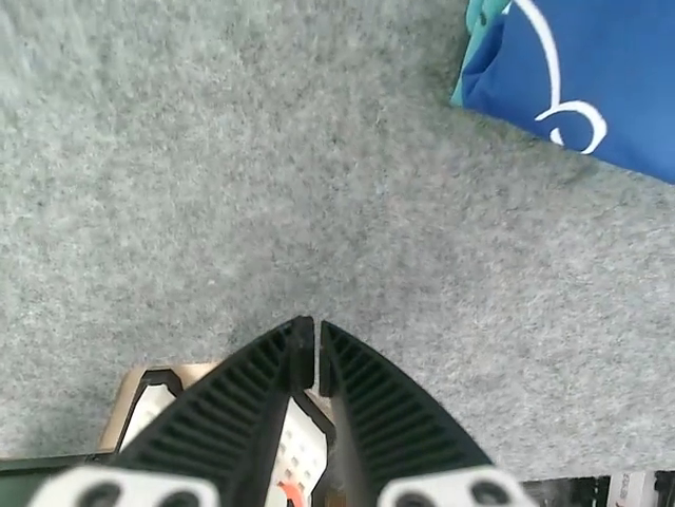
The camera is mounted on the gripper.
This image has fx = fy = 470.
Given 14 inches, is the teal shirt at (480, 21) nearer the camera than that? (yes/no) yes
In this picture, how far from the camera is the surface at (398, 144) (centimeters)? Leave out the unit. 20.2
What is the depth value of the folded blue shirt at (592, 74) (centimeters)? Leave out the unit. 15.8
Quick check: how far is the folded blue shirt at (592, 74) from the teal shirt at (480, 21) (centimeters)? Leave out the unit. 4.5
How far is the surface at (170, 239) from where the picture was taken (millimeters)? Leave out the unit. 217
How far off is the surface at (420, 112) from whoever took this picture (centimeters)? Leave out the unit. 19.7
